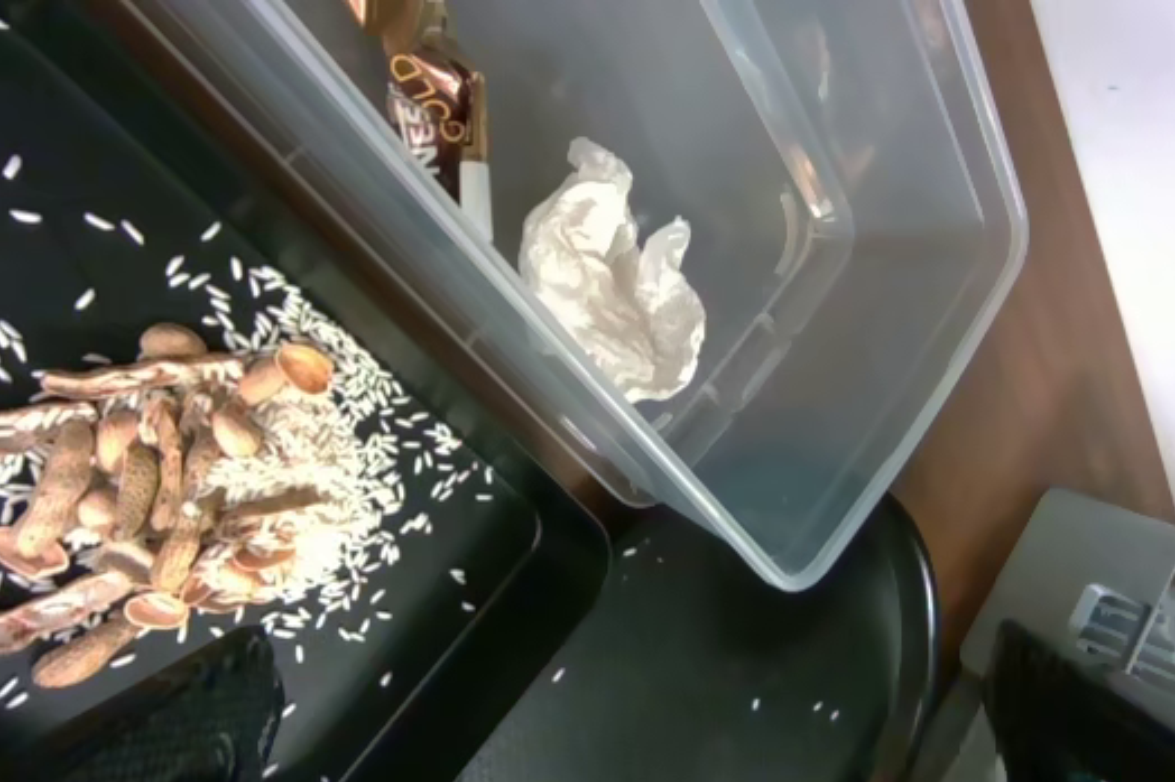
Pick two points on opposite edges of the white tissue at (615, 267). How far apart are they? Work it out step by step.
True span ≈ 7.4 cm
Edge pixels: (550, 195), (698, 357)
Apparent span = √((698 - 550)² + (357 - 195)²) = 219 px
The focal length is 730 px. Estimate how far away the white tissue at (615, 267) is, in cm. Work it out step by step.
Depth = focal length · true span / apparent span = 730 · 7.4 / 219 = 24.7 cm
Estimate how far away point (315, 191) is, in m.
0.232
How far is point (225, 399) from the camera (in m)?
0.223
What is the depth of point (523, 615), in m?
0.300
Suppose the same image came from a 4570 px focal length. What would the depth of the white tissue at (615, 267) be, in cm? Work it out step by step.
Depth = focal length · true span / apparent span = 4570 · 7.4 / 219 = 154.4 cm
